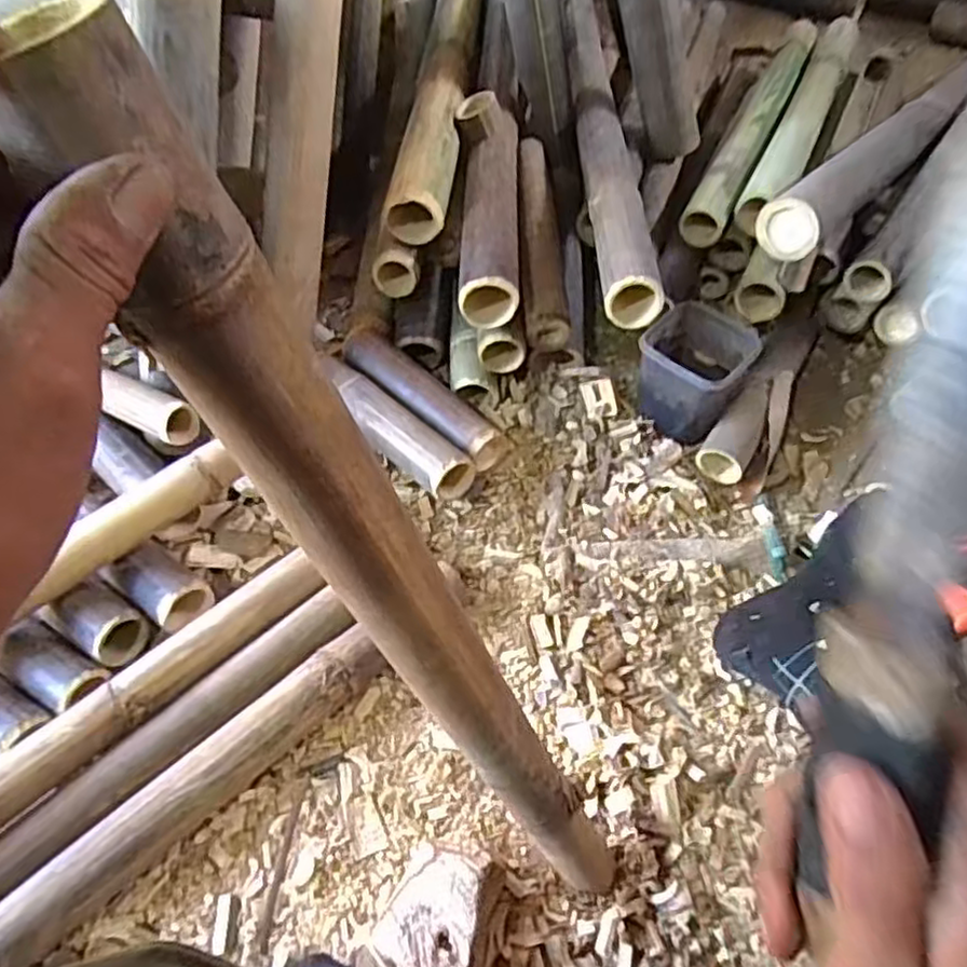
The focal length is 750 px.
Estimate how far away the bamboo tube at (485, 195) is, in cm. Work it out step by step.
Edge pixels: (489, 90), (488, 330)
Physical span ~ 30.6 cm
Span in the image = sqrt((489 - 488)**2 + (330 - 90)**2) = 240 px
Distance from the camera = focal length * physical span / span in the image = 750 * 30.6 / 240 = 95.6 cm
